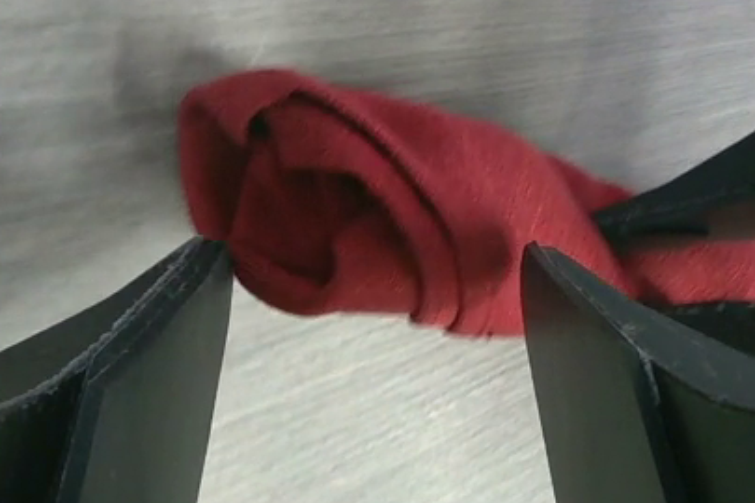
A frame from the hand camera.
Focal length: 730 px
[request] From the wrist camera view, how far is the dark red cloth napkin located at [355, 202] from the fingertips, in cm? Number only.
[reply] 1.2
